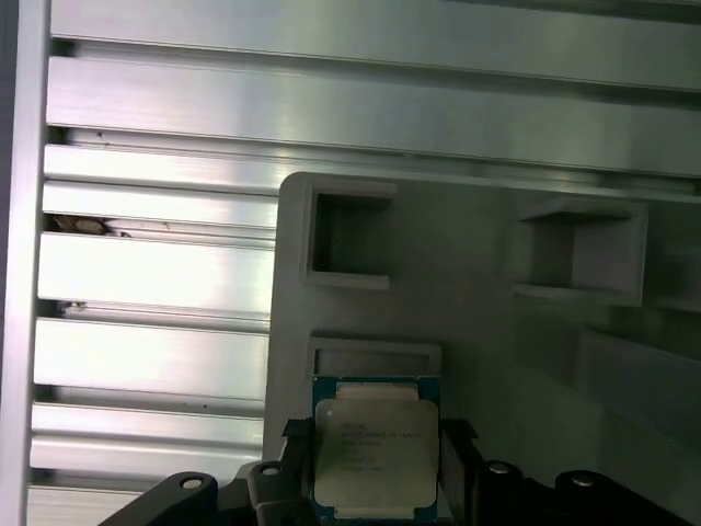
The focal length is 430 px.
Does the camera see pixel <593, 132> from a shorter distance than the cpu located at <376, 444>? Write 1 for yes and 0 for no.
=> 0
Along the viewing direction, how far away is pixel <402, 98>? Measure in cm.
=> 19.7 cm.
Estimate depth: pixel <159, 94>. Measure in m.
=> 0.195 m.
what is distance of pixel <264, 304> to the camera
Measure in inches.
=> 7.8 in.
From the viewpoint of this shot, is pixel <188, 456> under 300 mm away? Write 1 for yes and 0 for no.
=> 1
